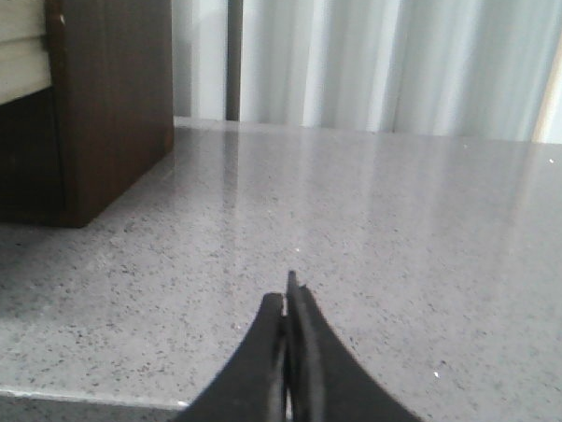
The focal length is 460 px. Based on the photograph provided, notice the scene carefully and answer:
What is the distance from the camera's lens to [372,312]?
29.9cm

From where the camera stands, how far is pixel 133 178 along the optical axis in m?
0.47

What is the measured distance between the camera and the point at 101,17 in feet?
1.21

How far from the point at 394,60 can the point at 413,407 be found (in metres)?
0.63

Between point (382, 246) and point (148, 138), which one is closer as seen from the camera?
point (382, 246)

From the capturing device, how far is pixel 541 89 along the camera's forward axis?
0.75 metres

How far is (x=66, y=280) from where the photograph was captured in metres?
0.31

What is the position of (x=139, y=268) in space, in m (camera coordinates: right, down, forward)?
(-0.101, 0.041, 0.329)

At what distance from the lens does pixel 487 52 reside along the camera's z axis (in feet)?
2.42

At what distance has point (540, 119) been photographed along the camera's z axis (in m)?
0.77

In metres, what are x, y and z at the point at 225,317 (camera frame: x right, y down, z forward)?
(-0.034, 0.065, 0.283)

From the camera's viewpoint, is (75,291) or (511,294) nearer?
(75,291)

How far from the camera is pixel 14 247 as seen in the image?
0.34 m

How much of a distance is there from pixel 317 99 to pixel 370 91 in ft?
0.29

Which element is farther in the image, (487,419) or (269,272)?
(269,272)

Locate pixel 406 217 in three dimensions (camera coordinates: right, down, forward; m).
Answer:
(0.122, 0.006, 0.449)

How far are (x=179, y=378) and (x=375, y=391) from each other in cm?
18.5

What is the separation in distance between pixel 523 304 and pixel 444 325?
0.227ft

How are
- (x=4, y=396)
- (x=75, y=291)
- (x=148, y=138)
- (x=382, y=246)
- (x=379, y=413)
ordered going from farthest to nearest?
(x=148, y=138) > (x=382, y=246) > (x=75, y=291) > (x=4, y=396) > (x=379, y=413)

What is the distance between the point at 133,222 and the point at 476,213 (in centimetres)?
33.3

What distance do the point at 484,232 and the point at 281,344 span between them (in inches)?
15.32

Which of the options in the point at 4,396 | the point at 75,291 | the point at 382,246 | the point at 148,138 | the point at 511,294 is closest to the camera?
the point at 4,396

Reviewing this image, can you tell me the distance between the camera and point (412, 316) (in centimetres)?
29.6
